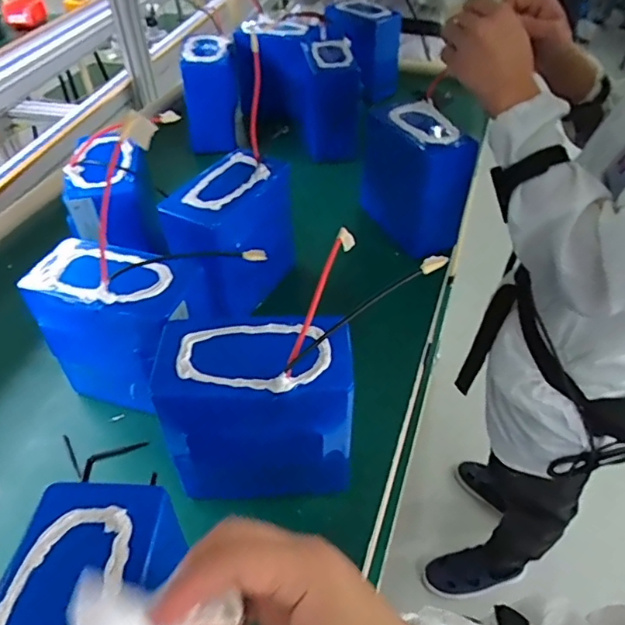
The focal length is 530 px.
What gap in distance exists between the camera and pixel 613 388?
2.313 feet

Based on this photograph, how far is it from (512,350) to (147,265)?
0.527 metres

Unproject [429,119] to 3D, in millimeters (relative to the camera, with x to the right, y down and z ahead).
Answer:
(143, -235, 641)

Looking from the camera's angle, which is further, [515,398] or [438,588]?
[438,588]

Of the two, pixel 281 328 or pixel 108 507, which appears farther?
pixel 281 328

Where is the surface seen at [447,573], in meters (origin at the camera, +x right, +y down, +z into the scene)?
(0.318, 0.614, 1.242)

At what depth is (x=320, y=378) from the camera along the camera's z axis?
0.363 meters

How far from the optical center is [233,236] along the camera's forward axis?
0.527 metres

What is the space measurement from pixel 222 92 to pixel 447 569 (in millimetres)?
1135

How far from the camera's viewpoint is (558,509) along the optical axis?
3.078ft

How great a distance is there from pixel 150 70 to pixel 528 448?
130.2 cm

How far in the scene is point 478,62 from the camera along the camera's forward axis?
589 mm

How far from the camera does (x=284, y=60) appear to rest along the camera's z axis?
908mm

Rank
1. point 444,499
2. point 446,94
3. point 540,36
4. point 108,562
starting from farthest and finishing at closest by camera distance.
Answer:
point 444,499 > point 446,94 > point 540,36 > point 108,562

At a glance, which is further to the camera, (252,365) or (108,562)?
(252,365)

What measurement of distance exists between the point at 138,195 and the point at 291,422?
1.054 ft

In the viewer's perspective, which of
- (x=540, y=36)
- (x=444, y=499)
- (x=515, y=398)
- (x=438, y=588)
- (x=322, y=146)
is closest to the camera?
(x=540, y=36)

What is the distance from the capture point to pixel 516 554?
1.105m

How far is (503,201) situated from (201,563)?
1.731 ft

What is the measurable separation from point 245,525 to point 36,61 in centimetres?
187.8

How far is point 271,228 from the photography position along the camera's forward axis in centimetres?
56.9

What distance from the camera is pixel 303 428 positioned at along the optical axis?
37.3cm

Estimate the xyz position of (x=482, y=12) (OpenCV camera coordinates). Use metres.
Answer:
(0.182, -0.321, 0.565)
